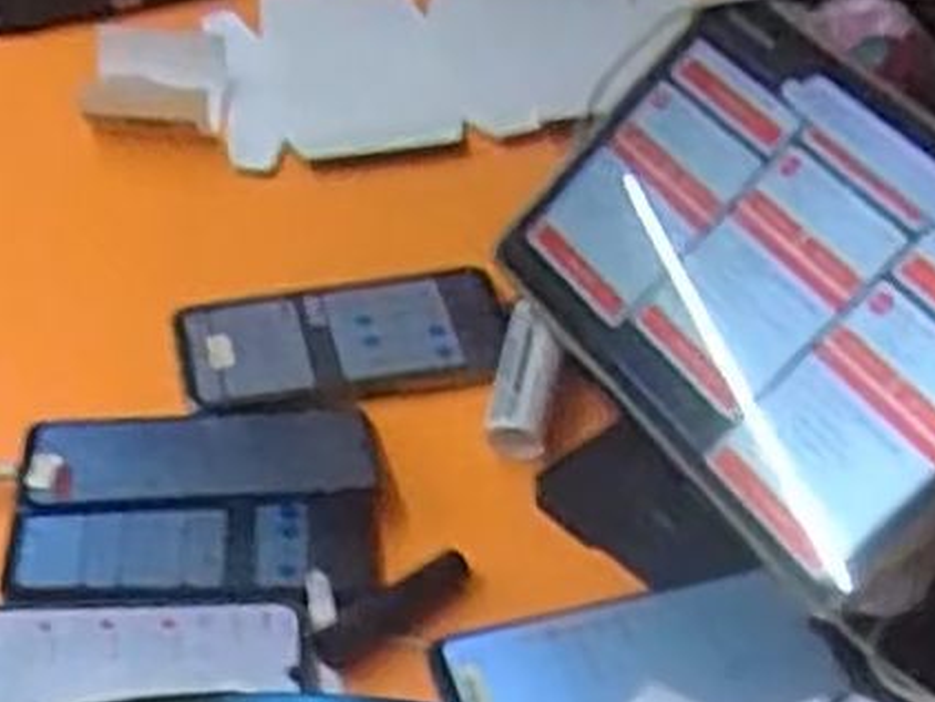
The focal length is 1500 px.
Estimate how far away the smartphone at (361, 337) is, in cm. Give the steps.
Edge pixels: (179, 364), (508, 319)
Actual size parallel to the image plane ~ 16.9 cm
Size in the image = sqrt((508 - 179)**2 + (364 - 319)**2) = 332 px
Distance = focal length * actual size / size in the image = 1500 * 16.9 / 332 = 76.4 cm
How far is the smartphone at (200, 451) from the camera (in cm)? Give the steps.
Edge pixels: (20, 465), (377, 449)
Actual size parallel to the image plane ~ 16.7 cm
Size in the image = sqrt((377 - 20)**2 + (465 - 449)**2) = 357 px
Distance = focal length * actual size / size in the image = 1500 * 16.7 / 357 = 70.2 cm
